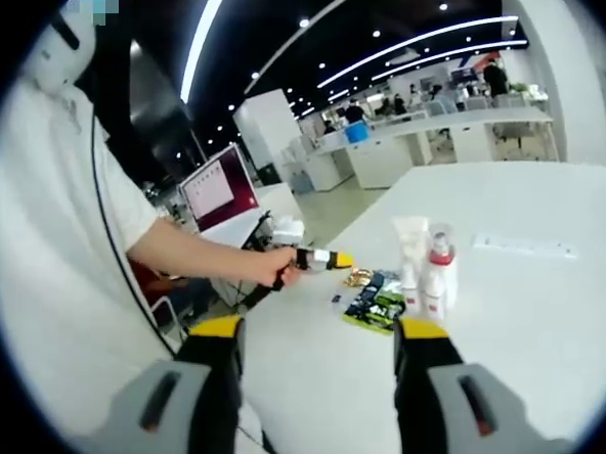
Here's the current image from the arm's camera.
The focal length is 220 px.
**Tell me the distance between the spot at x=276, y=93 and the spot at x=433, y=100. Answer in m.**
3.600

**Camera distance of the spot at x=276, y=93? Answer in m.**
4.531

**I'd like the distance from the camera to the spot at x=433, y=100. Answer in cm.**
301.0

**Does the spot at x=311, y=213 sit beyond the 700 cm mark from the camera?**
No.

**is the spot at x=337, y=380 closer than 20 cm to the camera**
No.

